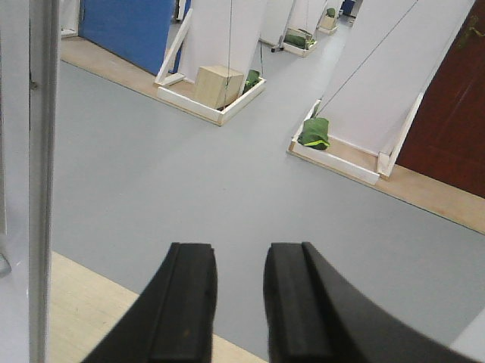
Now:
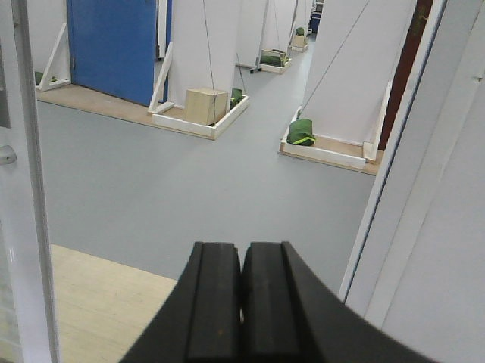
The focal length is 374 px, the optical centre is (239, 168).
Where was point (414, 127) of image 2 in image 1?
out of view
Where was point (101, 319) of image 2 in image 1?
[53, 341]
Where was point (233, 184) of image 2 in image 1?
[233, 183]
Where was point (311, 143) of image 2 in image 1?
[324, 147]
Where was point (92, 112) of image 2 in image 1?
[95, 72]
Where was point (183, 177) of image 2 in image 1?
[179, 167]
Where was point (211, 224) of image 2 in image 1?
[200, 232]
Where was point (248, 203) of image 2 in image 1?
[245, 210]
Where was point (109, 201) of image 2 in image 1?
[92, 186]
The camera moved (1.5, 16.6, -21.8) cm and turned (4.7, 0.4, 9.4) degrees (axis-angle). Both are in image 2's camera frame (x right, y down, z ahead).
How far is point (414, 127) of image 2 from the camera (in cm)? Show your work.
In image 1: out of view, so can't triangulate
Depth by eye ≈ 43.7 cm
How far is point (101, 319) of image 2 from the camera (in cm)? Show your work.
In image 1: (53, 341)
Lens distortion: small
Corrected for the turn = (53, 341) rotated by (-4.7, -0.4, -9.4) degrees = (76, 411)
Parallax in y = 411 - 319 = 92 px
Pixels from centre = 411 - 168 = 243 px
Depth = (focal length × move down - pixels from centre × move ahead) / parallax = (374 × 16.6 - 243 × (-21.8)) / 92 = (6208.4 - (-5297.4)) / 92 = 11505.8 / 92 = 125.1 cm
